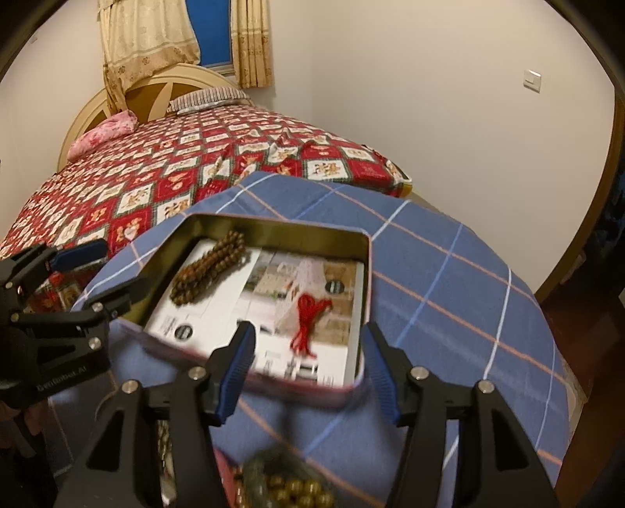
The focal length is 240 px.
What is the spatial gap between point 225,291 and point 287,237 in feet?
0.27

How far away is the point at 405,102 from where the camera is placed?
3.642 ft

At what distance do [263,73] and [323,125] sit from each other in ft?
2.52

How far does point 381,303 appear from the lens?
215 mm

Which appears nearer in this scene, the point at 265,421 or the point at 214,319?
the point at 265,421

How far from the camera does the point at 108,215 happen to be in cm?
33.2

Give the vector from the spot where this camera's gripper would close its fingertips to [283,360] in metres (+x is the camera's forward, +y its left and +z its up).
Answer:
(0.044, 0.018, -0.036)

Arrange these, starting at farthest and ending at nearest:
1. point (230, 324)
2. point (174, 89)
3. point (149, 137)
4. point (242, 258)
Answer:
point (174, 89) > point (149, 137) > point (242, 258) > point (230, 324)

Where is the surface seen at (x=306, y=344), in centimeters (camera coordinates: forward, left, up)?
(18.2, -0.1, -6.1)

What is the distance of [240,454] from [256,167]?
0.42m

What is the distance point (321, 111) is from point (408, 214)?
2114mm

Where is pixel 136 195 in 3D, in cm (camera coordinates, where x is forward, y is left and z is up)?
(36.8, 33.0, 13.8)

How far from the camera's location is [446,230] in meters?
0.29

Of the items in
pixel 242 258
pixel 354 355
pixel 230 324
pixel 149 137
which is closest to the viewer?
pixel 354 355

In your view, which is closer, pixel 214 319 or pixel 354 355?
pixel 354 355

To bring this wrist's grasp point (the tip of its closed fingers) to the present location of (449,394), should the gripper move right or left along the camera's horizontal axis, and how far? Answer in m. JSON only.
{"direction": "right", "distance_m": 0.049}

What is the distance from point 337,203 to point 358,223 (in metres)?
0.04

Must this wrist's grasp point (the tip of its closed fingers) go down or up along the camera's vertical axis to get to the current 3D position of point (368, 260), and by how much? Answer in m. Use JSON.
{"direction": "up", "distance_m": 0.042}

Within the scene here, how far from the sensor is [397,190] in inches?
19.22

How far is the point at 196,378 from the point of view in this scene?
0.228ft

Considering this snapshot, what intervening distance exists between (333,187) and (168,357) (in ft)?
0.99

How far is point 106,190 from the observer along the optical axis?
41.2 centimetres

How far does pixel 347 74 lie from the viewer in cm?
139.1

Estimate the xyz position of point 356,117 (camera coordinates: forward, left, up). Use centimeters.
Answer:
(155.8, -39.7, 115.6)

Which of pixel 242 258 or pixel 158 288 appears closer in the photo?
pixel 158 288

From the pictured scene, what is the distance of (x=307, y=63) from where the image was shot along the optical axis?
1702mm

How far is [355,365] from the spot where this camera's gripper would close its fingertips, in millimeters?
67
